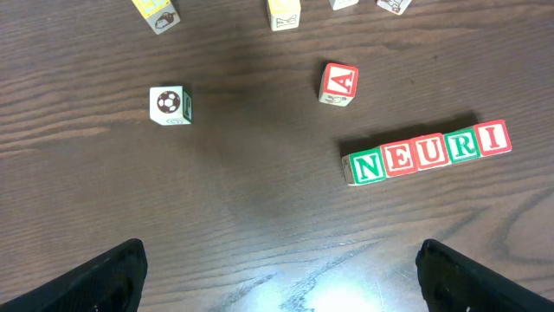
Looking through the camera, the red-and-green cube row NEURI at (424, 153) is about 25.6 centimetres away.
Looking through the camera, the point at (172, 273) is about 26.9 centimetres away.
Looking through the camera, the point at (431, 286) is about 8.4 centimetres away.
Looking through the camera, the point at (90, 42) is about 29.3 centimetres away.
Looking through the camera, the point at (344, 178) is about 28.2 centimetres away.
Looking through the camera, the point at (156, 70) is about 29.1 centimetres away.
